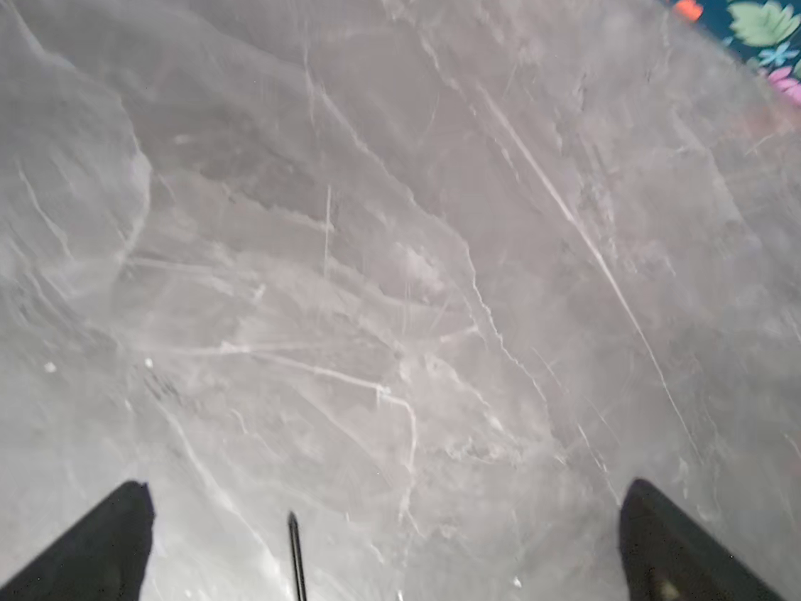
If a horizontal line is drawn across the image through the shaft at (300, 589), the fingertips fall above it.
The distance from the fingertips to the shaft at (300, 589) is 7.8 inches.
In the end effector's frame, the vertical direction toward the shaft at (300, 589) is down.
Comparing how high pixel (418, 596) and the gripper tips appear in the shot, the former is lower.
